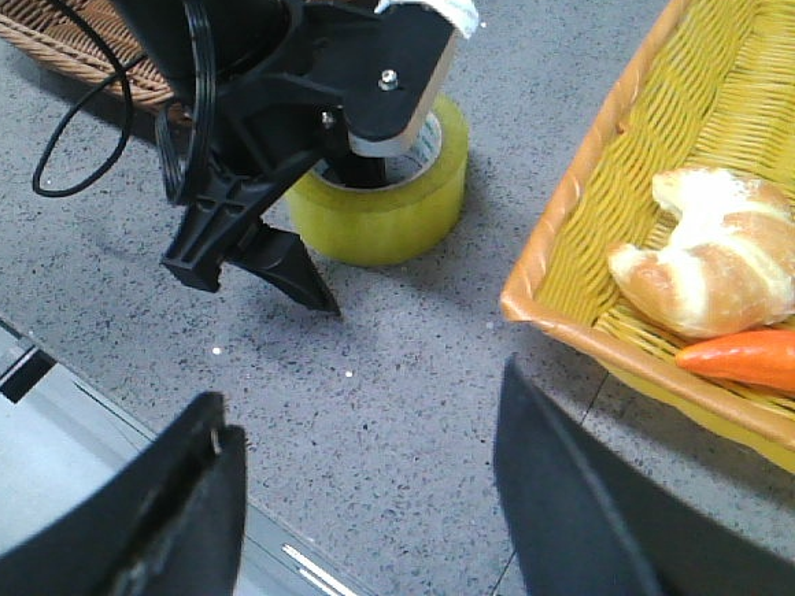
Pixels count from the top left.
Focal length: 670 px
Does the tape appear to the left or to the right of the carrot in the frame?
left
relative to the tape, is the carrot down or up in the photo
down
